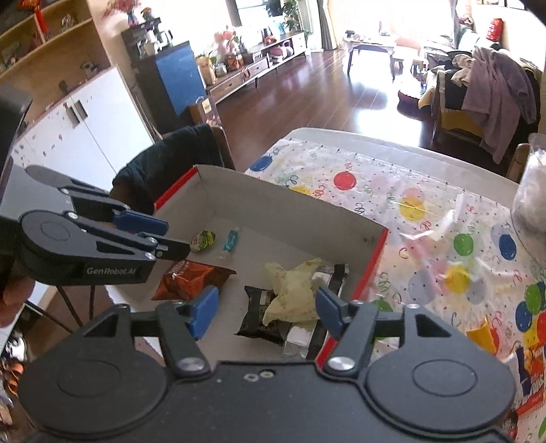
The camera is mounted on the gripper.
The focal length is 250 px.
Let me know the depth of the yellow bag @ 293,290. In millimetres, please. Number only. 253
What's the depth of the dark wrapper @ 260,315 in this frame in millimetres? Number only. 277
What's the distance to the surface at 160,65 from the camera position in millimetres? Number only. 1562
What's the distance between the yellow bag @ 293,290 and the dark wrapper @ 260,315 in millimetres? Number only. 55
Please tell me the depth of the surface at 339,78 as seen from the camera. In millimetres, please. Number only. 2684
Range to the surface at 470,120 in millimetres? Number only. 1192
